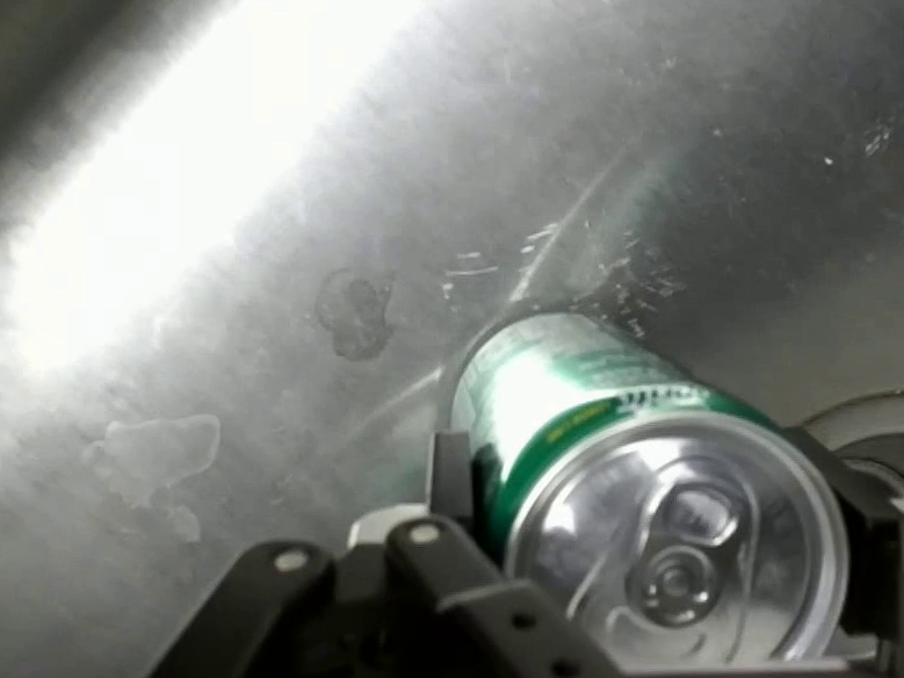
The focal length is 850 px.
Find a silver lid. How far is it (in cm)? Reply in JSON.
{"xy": [675, 535], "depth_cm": 13.8}
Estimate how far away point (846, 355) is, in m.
0.231
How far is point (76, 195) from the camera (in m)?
0.211
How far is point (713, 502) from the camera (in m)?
0.137
